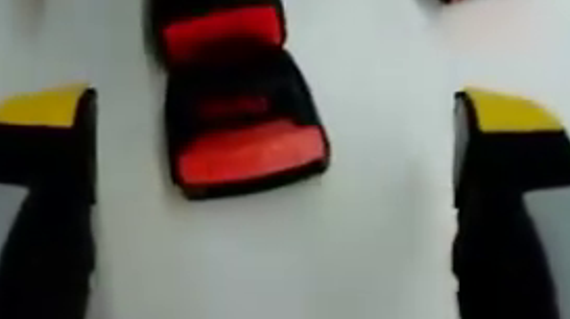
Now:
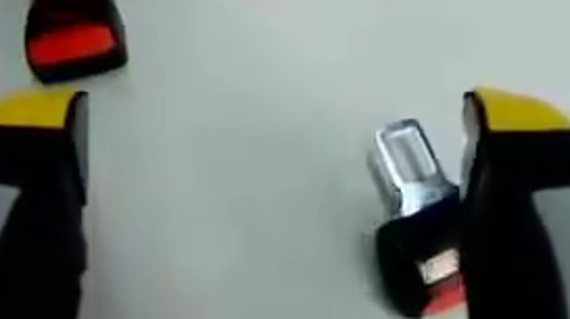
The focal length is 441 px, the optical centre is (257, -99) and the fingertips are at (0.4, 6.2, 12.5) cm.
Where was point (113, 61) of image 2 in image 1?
[311, 170]
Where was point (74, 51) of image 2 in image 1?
[259, 165]
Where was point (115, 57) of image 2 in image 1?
[316, 166]
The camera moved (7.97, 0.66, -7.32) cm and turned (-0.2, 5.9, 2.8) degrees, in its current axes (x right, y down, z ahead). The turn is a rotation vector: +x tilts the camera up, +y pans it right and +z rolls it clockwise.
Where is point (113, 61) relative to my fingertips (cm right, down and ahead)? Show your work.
Match in image 1: (311, 170)
Lens distortion: too large to triangulate
Estimated depth ≈ 19.8 cm
Right of the camera ≈ -7.0 cm
Down from the camera ≈ 7.9 cm
From the fingertips = (right, down, depth) − fingertips = (-7.0, 7.9, 19.8) − (0.4, 6.2, 12.5) = (-7.4, 1.7, 7.3) cm
Between the fingers? no
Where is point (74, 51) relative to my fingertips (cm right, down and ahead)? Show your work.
Match in image 1: (259, 165)
Lens distortion: too large to triangulate
Estimated depth ≈ 18.8 cm
Right of the camera ≈ -8.7 cm
Down from the camera ≈ 7.1 cm
From the fingertips = (right, down, depth) − fingertips = (-8.7, 7.1, 18.8) − (0.4, 6.2, 12.5) = (-9.1, 0.9, 6.3) cm
Between the fingers? no
